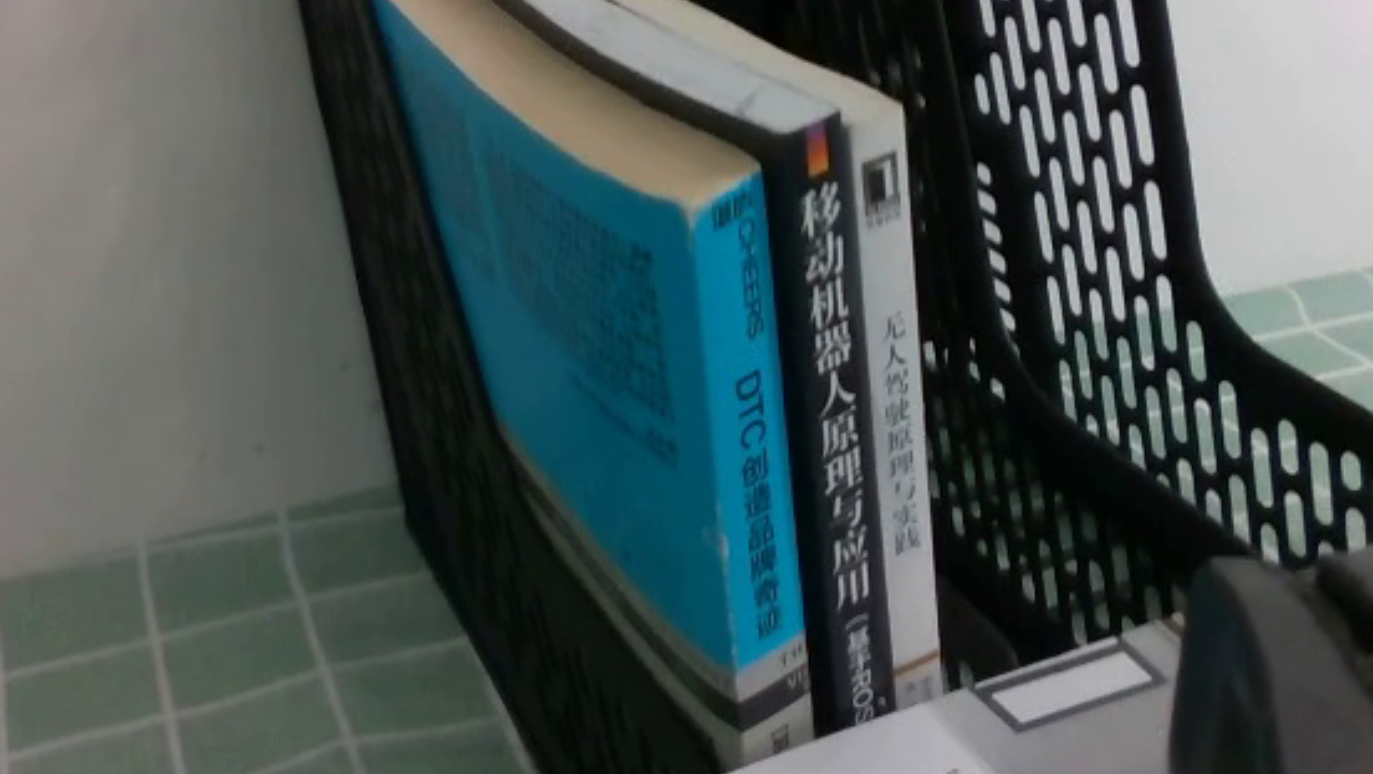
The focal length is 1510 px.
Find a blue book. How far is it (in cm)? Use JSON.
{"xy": [605, 227], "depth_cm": 28.2}
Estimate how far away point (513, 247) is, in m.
0.34
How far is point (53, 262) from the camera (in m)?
0.49
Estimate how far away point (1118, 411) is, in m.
0.57
